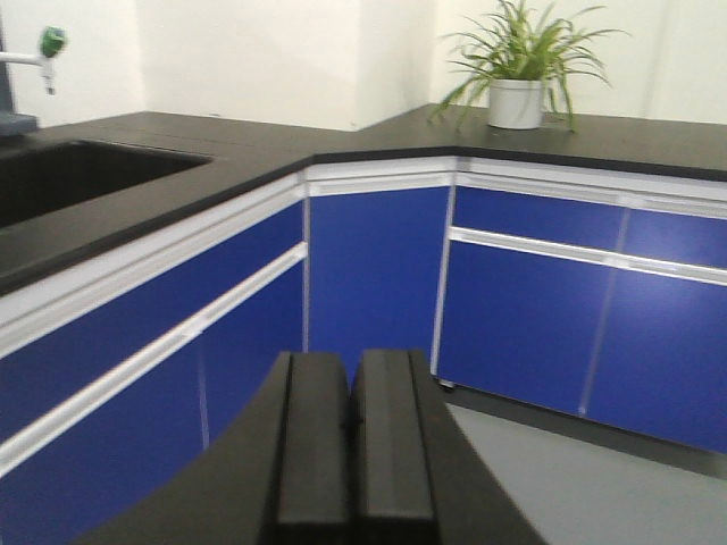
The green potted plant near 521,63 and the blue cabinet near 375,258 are 26.8 inches apart.
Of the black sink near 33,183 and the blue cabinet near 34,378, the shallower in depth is the blue cabinet.
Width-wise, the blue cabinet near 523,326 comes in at 14.4 inches.
